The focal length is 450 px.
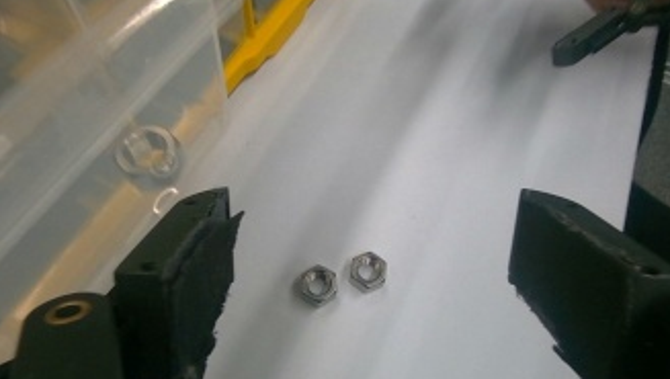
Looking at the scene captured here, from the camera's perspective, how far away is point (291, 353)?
0.811ft

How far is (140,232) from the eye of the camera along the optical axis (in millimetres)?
277

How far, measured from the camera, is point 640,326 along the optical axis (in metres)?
0.067

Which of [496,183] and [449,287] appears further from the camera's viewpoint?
[496,183]

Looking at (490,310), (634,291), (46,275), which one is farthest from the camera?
(490,310)

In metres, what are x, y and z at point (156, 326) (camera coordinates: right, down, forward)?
(-0.028, 0.022, 0.069)

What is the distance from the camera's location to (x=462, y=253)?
0.283 m

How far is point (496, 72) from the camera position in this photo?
0.361 m

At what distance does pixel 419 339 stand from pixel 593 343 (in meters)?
0.191

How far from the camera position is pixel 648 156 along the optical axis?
3.890 ft

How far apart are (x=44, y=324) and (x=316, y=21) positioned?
357 millimetres

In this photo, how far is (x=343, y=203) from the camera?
0.295 metres

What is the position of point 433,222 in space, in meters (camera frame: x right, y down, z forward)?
(0.065, 0.022, 0.292)

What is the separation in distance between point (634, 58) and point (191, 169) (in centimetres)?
37.5

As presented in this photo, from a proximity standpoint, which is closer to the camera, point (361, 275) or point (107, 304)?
point (107, 304)

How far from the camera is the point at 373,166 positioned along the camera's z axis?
311mm

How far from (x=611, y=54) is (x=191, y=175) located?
360 mm

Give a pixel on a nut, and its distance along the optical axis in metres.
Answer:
(306,293), 0.255 metres
